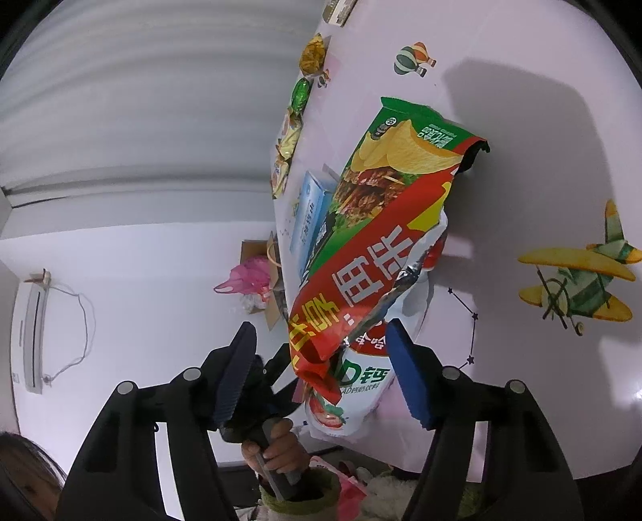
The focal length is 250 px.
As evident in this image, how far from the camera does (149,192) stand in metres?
1.163

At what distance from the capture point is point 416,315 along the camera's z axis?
0.161 meters

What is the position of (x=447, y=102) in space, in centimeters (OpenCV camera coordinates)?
(9.0, -11.4, 12.8)

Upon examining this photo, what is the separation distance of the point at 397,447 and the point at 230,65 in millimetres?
1190

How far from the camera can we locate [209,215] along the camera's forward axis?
1267mm

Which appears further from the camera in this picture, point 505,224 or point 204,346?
point 204,346

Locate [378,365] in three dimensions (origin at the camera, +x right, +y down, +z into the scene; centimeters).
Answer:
(4.0, 6.7, 15.3)

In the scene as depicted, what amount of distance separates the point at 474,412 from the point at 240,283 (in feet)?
4.859

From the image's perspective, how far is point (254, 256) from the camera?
151.8cm

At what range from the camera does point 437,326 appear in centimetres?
15.6

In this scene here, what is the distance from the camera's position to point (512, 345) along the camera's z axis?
0.323ft

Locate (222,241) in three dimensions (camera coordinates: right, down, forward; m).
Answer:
(-0.574, -0.145, 1.422)

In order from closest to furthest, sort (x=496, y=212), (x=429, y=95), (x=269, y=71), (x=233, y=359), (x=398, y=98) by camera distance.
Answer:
(x=233, y=359) → (x=496, y=212) → (x=429, y=95) → (x=398, y=98) → (x=269, y=71)

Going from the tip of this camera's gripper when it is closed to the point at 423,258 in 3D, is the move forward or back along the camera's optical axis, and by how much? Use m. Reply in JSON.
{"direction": "back", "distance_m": 0.026}

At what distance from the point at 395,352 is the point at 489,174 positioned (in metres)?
0.112

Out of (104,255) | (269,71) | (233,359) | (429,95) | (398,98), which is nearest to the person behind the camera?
(233,359)

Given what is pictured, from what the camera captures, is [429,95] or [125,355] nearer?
[429,95]

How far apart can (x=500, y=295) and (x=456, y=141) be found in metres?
0.085

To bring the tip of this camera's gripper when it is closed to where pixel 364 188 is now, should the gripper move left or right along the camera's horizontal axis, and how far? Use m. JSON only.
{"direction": "right", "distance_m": 0.027}

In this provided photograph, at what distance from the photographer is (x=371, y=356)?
0.487ft

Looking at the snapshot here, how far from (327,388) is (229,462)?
7.148 ft

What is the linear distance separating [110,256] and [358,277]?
5.720 feet

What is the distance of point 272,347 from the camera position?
162.7cm

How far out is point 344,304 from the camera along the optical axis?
0.389 feet

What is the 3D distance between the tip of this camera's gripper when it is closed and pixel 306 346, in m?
0.013

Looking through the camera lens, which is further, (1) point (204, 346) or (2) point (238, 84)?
(1) point (204, 346)

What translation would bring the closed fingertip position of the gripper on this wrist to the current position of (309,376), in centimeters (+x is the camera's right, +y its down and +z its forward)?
(-0.6, 3.4, 1.6)
